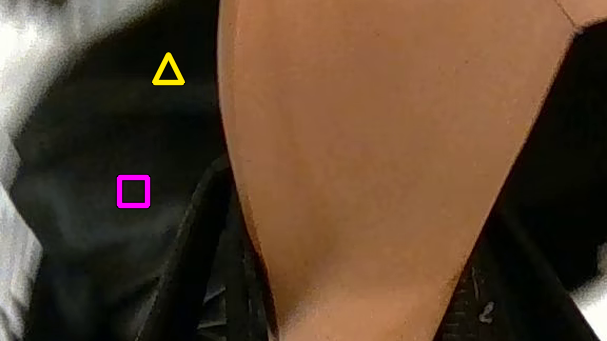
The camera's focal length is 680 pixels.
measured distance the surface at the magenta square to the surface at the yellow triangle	3.3 centimeters
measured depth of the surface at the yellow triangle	14.9 centimeters
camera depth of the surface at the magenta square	16.5 centimeters
